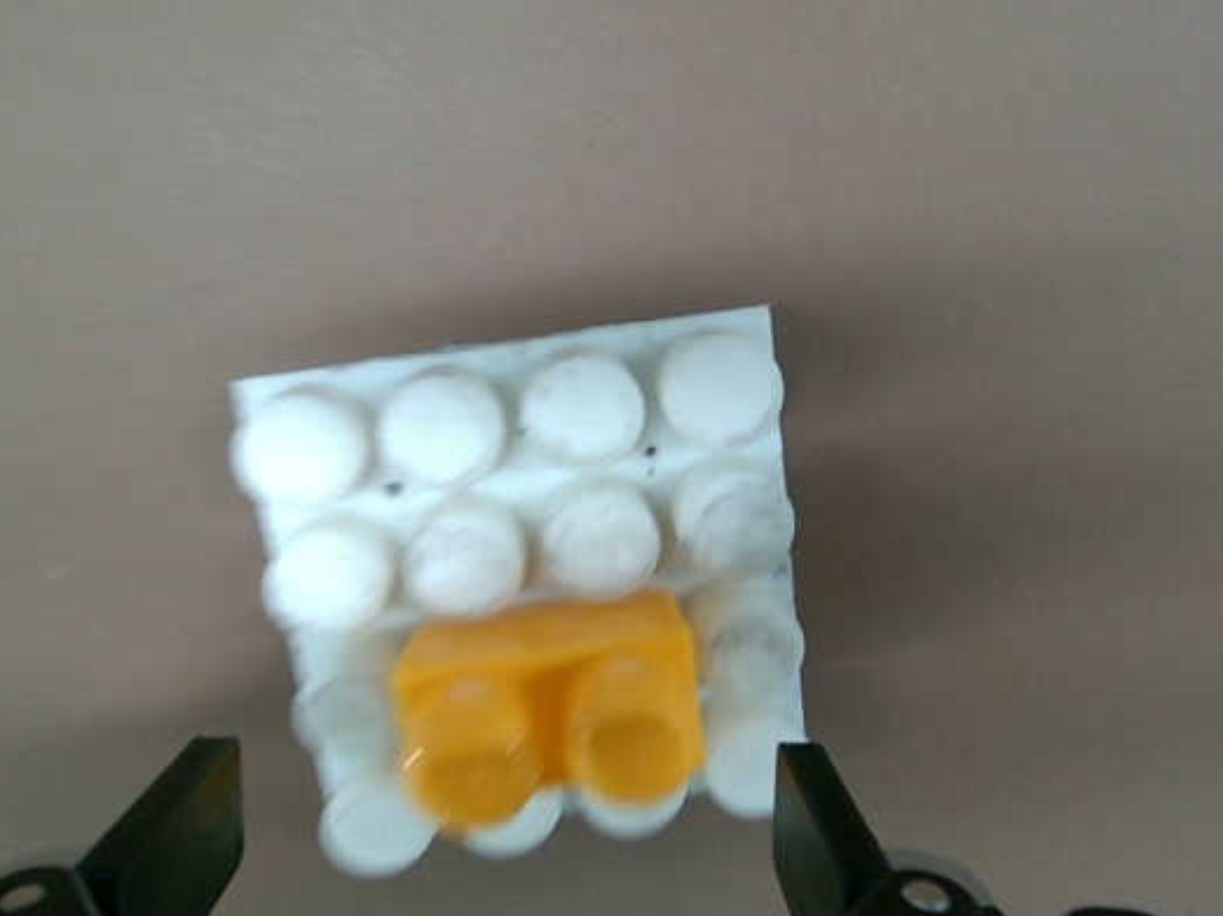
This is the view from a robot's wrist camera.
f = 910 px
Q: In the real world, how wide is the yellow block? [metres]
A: 0.041 metres
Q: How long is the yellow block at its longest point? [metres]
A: 0.060 metres
